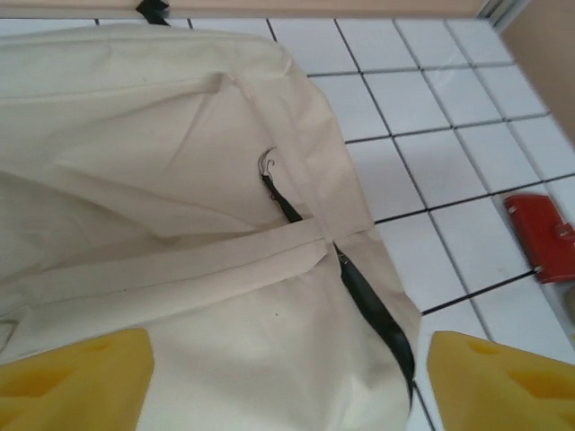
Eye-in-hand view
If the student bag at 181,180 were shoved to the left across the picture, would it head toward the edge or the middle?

the edge

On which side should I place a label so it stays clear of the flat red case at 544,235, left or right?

left

